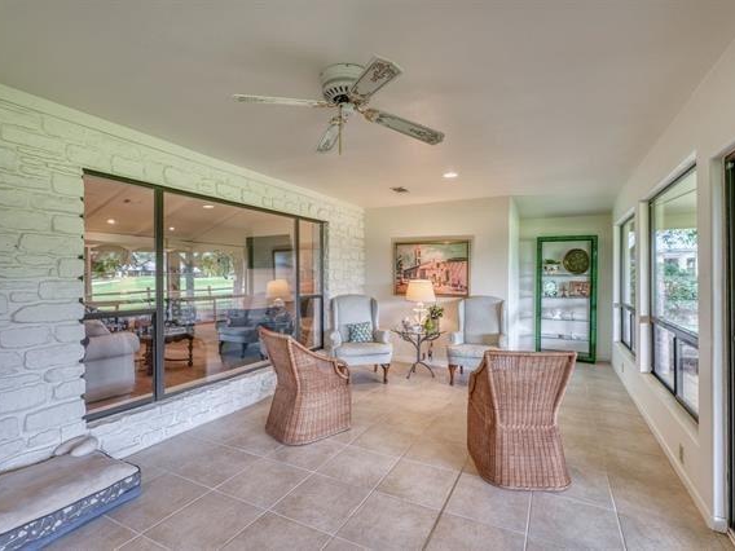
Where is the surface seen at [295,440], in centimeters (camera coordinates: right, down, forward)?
(-57, 132, 297)

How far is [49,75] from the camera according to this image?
211 cm

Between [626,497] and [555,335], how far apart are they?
4.07 meters

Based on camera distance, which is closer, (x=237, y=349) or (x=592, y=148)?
(x=592, y=148)

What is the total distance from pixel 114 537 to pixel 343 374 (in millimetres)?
1753

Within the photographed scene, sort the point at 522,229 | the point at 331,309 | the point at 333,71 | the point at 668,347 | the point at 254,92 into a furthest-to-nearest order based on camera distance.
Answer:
the point at 522,229 → the point at 331,309 → the point at 668,347 → the point at 254,92 → the point at 333,71

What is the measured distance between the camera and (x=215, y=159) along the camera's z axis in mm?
3567

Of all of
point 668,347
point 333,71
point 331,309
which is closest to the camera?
point 333,71

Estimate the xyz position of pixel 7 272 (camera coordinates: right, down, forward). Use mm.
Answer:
(-2157, -20, 2288)

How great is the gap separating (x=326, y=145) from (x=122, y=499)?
2466 millimetres

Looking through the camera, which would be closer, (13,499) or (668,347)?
(13,499)

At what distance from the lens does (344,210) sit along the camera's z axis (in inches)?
221

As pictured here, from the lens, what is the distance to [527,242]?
624cm

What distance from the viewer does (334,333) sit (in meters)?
4.63

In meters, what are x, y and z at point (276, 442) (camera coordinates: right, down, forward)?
(-0.74, 1.37, 3.04)

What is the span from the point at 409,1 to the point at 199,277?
3163 millimetres

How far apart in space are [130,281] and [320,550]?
8.00ft

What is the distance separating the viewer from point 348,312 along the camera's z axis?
5.03m

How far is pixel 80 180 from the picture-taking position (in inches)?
103

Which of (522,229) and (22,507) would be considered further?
(522,229)

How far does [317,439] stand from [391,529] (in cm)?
119

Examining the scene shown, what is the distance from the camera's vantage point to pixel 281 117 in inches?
100

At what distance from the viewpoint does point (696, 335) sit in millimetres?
2321
